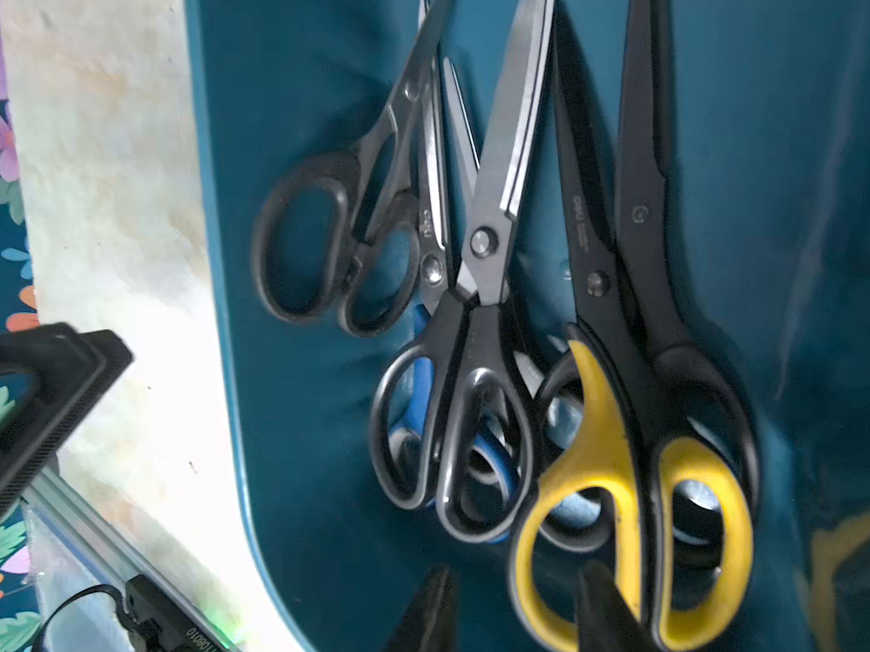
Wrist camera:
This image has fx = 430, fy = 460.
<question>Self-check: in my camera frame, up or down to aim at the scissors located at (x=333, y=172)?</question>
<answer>Up</answer>
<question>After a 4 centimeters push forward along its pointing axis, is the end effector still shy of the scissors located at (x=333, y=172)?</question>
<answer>Yes</answer>
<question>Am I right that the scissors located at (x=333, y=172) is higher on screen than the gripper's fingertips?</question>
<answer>Yes</answer>
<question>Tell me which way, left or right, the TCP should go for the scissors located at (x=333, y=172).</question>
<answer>Left</answer>
